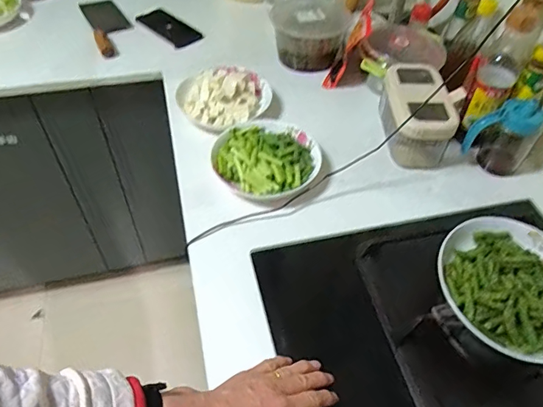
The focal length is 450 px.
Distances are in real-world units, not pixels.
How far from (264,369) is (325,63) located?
2.198ft

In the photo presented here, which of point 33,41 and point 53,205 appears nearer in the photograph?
point 33,41

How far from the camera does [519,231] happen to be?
56.2 centimetres

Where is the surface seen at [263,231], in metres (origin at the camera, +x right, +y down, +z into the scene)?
(-0.013, 0.044, 0.697)

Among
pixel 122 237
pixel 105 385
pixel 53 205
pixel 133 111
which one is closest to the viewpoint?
pixel 105 385

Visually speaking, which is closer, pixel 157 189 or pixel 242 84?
pixel 242 84

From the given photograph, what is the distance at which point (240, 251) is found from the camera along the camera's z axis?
69.3 centimetres

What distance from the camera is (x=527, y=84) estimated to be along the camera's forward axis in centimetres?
71.4

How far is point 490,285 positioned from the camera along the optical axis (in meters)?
0.51

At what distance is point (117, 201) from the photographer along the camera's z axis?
4.469 ft

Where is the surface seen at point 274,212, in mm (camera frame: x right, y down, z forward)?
(5, 15, 698)

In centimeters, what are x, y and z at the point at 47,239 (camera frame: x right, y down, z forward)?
(-70.1, 11.3, 139.6)

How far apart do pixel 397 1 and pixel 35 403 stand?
0.96 m

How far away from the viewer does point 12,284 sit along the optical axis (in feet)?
4.81

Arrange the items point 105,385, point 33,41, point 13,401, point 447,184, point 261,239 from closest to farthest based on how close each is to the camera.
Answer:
point 13,401
point 105,385
point 261,239
point 447,184
point 33,41

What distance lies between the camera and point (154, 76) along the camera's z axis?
0.94m

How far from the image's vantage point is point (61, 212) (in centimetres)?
133.0

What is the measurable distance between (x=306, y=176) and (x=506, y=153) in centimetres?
34.2

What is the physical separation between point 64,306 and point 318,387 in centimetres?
132.9

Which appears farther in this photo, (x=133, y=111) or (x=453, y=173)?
(x=133, y=111)

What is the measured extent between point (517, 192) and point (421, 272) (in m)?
0.31

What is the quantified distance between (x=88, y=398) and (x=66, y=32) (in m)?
0.85

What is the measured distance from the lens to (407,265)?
584mm
